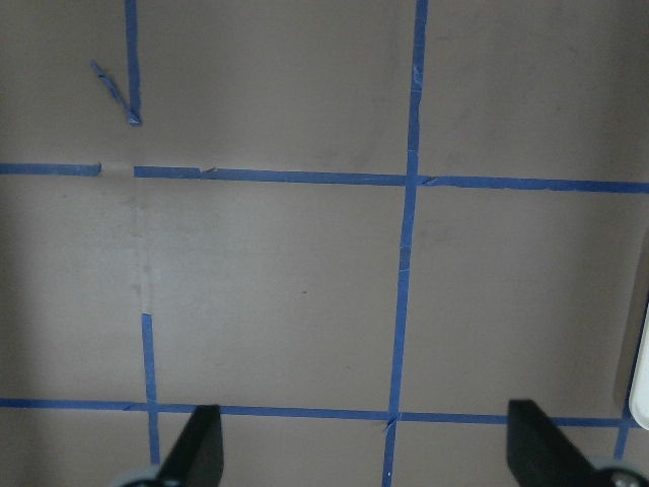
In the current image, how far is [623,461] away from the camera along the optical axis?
1.619ft

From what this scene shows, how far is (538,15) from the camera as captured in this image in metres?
0.40

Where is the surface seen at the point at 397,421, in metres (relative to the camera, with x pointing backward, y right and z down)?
(-0.485, 0.072, 0.183)

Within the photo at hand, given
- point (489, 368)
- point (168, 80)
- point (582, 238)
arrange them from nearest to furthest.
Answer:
point (168, 80) < point (582, 238) < point (489, 368)

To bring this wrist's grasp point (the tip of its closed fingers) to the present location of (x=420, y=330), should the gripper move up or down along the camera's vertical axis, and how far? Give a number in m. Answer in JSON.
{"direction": "down", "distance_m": 0.027}

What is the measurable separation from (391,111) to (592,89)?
0.574 ft

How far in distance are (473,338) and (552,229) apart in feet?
0.42

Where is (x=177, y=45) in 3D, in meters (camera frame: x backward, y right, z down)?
(-0.400, -0.126, -0.168)

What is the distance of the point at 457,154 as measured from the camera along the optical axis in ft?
1.39

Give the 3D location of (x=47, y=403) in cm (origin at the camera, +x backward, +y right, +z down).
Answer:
(-48.2, -28.7, 16.4)

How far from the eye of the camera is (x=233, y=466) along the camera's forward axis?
0.50 meters

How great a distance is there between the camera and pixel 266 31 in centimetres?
39.9

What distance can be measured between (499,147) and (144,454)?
46.8 cm

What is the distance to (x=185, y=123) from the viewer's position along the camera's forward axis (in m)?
0.41

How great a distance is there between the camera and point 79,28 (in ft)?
1.30

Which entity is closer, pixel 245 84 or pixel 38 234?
pixel 245 84

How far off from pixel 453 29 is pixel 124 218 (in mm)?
336

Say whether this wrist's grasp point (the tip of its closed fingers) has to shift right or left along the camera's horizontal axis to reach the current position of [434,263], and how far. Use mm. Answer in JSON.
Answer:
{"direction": "right", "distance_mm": 90}

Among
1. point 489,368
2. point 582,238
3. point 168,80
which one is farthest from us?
point 489,368

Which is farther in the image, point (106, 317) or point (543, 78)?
point (106, 317)

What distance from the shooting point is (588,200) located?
43.1cm

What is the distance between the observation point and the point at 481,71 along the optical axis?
40.6 centimetres

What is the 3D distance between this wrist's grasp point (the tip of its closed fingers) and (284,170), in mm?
297

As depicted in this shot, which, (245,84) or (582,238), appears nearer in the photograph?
(245,84)

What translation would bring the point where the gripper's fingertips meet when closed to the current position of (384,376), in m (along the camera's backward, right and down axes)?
(-0.313, 0.047, 0.076)

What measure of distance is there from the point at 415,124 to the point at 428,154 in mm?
29

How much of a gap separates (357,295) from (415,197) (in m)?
0.11
